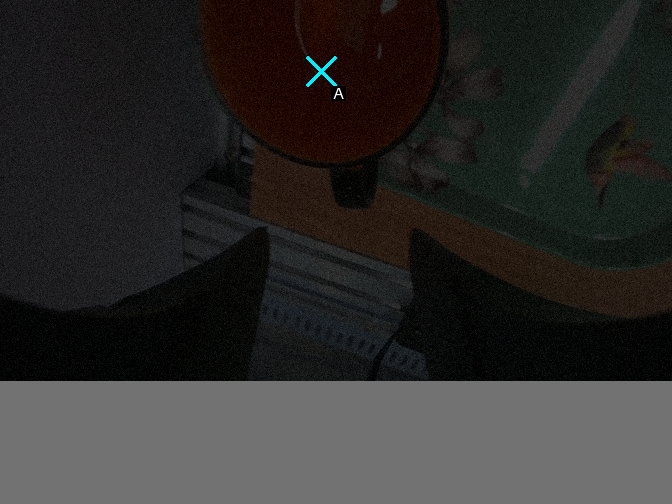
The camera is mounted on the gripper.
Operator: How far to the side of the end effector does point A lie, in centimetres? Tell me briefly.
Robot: Approximately 1cm to the left.
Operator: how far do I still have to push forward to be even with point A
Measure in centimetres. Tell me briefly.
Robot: Around 7cm to go.
